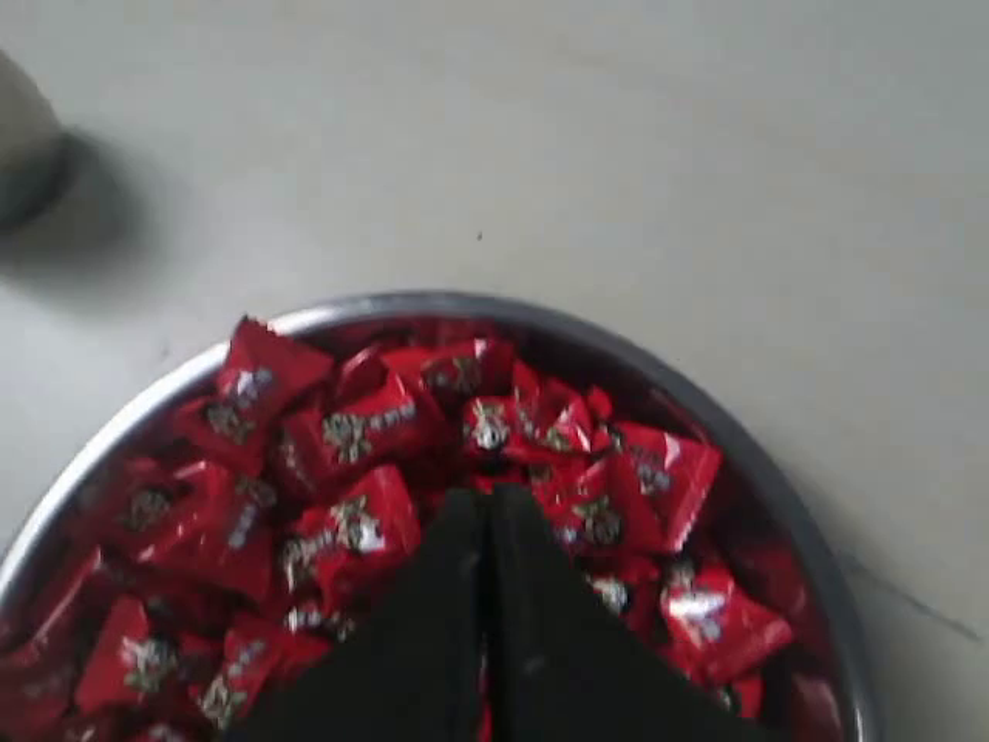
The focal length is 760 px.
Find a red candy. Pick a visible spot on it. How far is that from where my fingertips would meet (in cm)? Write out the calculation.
Where the fingertips would meet: pixel (488, 541), depth ≈ 12.0 cm
Red candy: pixel (269, 370), depth ≈ 22.8 cm
Ahead = object depth − fingertip depth = 22.8 − 12.0 = 10.8 cm
Right of the fingertips ≈ -6.6 cm
Down from the fingertips ≈ -2.2 cm
Straight-line distance = √(ahead² + right² + down²) = √(10.8² + (-6.6)² + (-2.2)²) = 12.8 cm
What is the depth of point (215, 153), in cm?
31.6
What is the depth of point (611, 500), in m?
0.207
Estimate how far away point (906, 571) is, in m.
0.221
